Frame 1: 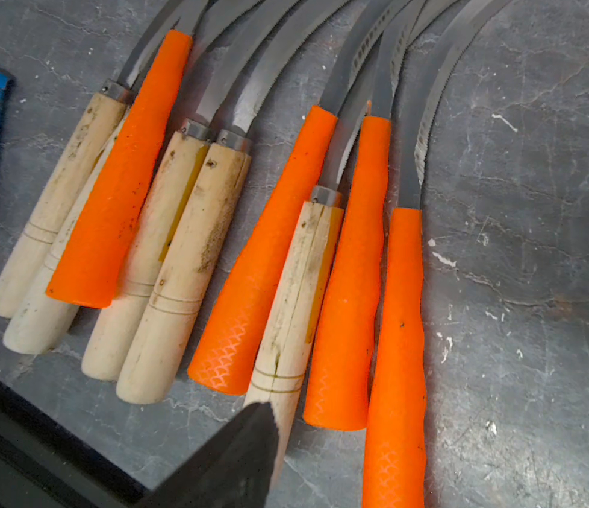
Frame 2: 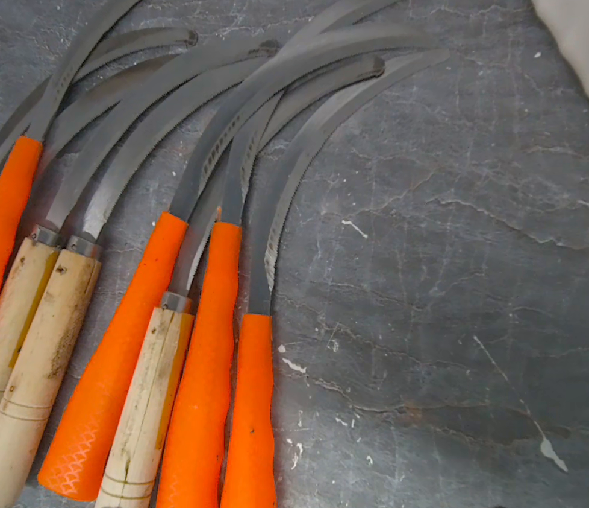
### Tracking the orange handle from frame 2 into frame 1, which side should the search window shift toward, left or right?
right

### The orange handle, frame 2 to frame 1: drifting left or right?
right

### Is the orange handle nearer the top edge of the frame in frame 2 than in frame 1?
no

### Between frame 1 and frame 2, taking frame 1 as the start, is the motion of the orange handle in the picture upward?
no

